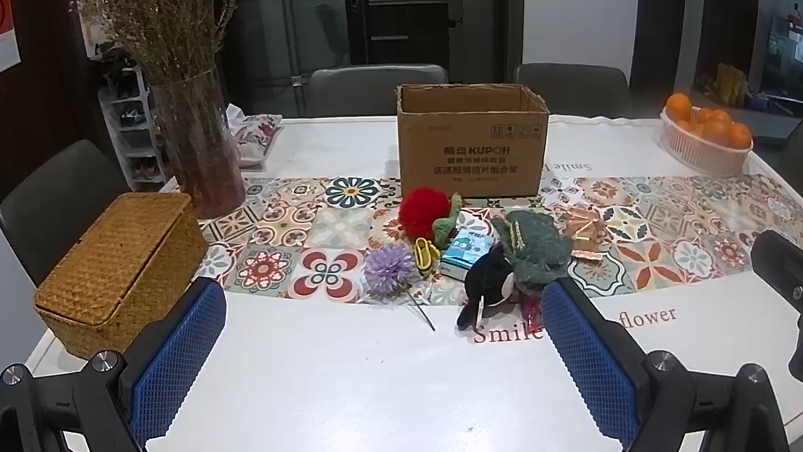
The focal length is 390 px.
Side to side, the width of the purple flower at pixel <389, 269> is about 5.9 cm.
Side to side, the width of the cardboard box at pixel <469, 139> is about 22.7 cm.
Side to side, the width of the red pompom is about 6.8 cm.
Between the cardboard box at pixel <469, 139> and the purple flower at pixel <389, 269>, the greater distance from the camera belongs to the cardboard box.
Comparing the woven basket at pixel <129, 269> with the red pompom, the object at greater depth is the red pompom.
